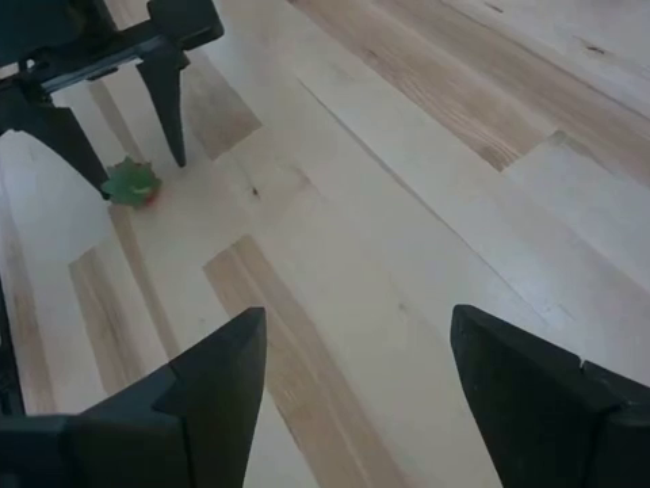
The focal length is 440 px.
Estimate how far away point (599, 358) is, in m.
0.200
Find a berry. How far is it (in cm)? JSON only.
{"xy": [130, 183], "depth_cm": 31.9}
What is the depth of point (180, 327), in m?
0.272
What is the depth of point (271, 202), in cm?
29.5
